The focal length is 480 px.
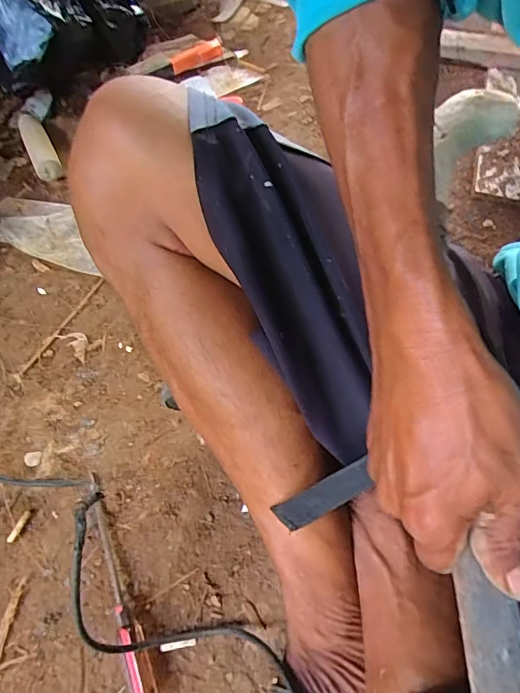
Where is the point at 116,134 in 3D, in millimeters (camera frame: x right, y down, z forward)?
(-86, -127, 286)

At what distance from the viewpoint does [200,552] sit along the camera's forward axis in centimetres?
44.3

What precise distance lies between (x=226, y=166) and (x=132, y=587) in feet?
1.23

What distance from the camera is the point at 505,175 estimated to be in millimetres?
613

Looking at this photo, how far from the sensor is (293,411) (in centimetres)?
33.6

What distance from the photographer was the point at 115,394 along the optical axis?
0.52 metres

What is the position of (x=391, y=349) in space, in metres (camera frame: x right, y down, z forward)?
(0.062, 0.001, 0.225)

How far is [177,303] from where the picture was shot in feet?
1.04

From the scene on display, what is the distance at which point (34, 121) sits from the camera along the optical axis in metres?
0.75

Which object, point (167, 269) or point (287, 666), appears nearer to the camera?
point (167, 269)

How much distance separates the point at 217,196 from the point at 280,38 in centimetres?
74.5

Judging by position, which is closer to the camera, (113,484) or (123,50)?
(113,484)

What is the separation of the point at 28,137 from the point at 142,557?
0.64 meters

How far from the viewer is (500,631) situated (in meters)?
0.23

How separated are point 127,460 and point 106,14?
26.84 inches

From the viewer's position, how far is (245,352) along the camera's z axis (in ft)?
1.06

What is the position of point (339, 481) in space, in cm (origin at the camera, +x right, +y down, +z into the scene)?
(5.4, 9.2, 32.3)

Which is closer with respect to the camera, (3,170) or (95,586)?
(95,586)

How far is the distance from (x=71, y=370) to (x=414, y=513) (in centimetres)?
43.8

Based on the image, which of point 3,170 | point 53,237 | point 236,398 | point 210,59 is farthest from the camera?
point 210,59

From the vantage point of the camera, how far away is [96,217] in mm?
312

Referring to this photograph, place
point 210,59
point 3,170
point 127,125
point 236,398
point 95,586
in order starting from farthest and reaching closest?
point 210,59, point 3,170, point 95,586, point 236,398, point 127,125

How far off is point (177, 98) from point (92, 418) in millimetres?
341
